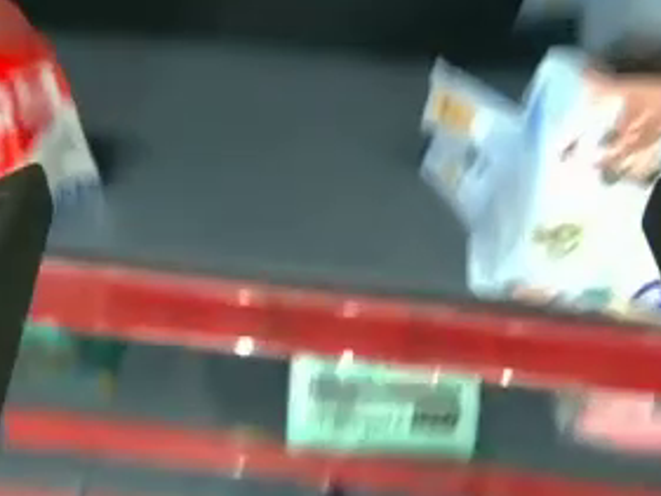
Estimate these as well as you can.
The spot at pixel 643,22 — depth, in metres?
Somewhere near 0.392 metres.

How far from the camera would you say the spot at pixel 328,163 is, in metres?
The depth is 0.397 metres.

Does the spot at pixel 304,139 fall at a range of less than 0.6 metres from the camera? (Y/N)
Y

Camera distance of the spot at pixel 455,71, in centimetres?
Its depth is about 42.6 centimetres.

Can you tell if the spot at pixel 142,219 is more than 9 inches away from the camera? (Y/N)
Y

